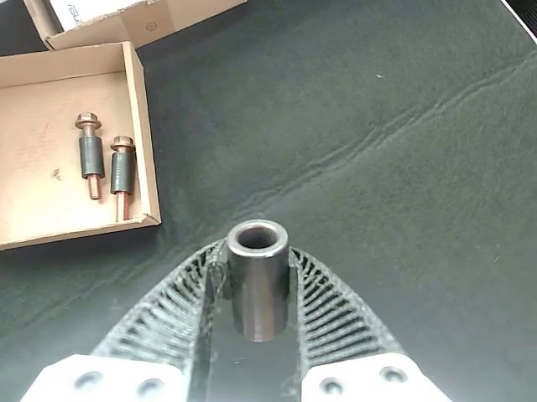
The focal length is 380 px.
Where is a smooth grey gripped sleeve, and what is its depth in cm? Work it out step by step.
Pixel: (258, 298)
Edge pixels: (256, 342), (258, 219)
Size in the image = sqrt((258 - 256)^2 + (342 - 219)^2) = 123 px
Physical size: about 4.2 cm
Depth = focal length * physical size / size in the image = 380 * 4.2 / 123 = 13.0 cm
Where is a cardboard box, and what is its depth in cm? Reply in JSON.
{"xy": [138, 108], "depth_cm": 30.9}
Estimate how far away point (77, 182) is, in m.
0.33
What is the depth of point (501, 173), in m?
0.34
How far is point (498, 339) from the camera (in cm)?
30.7
